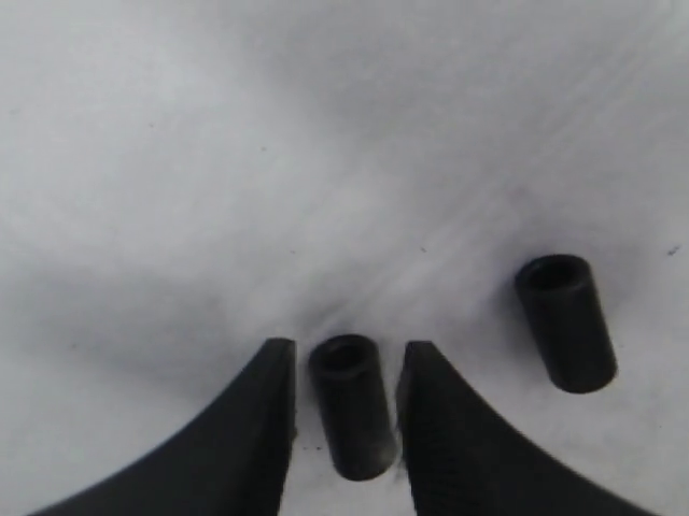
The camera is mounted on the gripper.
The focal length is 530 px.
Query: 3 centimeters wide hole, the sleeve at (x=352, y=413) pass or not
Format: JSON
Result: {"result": true}
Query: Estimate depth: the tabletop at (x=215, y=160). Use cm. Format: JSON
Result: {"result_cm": 12.2}
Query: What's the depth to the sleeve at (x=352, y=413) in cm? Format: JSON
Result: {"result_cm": 13.4}
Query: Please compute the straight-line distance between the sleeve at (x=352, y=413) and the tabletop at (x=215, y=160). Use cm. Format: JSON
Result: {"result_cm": 7.0}
